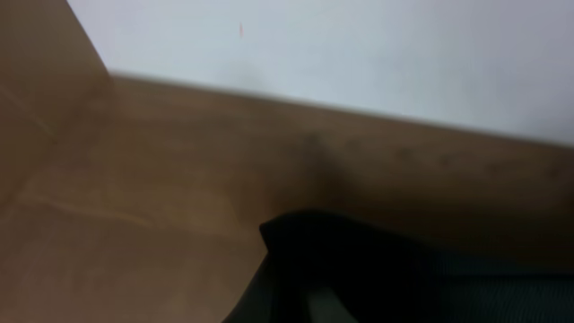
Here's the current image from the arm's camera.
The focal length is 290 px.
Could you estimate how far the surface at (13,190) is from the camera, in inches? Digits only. 21.0
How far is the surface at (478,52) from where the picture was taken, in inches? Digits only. 20.7
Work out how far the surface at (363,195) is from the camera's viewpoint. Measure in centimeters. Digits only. 57.3
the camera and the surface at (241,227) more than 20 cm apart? Yes
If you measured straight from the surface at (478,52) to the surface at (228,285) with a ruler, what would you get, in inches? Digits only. 23.6
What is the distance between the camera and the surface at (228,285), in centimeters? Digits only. 47.0
